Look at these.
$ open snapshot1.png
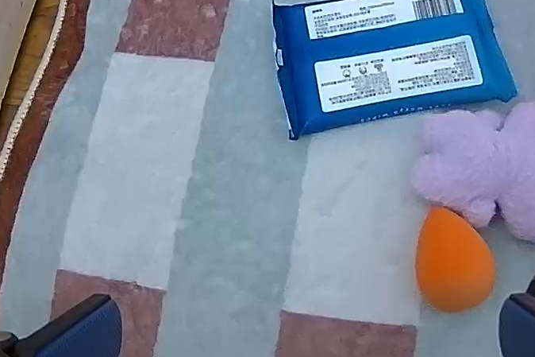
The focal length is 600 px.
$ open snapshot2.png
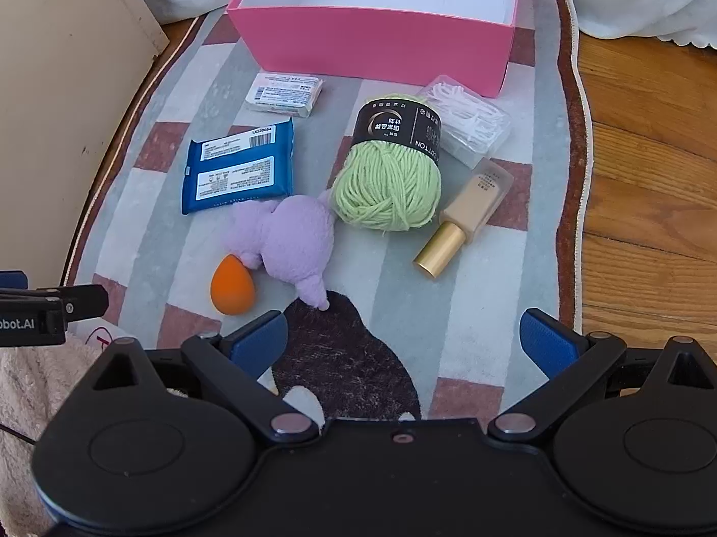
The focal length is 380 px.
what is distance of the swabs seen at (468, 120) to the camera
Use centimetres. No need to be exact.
34
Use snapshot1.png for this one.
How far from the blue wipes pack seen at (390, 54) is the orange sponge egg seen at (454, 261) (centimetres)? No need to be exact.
12
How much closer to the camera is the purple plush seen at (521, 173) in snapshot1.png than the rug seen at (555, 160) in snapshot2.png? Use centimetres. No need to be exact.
6
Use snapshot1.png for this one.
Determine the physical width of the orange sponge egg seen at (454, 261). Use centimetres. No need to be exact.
4
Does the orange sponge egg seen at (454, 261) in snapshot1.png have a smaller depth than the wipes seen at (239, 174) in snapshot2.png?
Yes
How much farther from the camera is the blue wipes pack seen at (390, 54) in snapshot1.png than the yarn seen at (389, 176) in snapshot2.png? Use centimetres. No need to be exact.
6
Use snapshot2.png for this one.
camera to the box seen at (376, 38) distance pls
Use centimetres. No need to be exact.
32
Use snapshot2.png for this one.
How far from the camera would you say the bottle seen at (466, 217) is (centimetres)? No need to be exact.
30
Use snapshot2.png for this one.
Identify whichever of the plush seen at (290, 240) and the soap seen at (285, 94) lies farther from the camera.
soap
